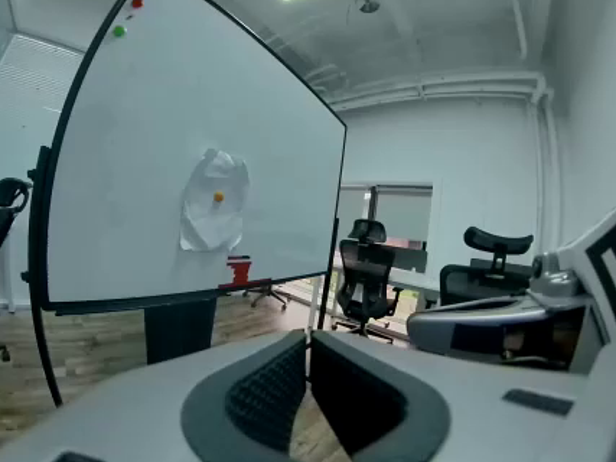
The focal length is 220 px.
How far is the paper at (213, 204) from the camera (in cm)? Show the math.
Actual span ≈ 28.9 cm
Edge pixels: (207, 250), (221, 152)
Span in the image = √((221 - 207)² + (250 - 152)²) = 99 px
Depth = focal length × actual span / span in the image = 220 × 28.9 / 99 = 64.2 cm
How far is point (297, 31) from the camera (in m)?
2.180
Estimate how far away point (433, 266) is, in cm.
221.0
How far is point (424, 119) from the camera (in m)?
2.430
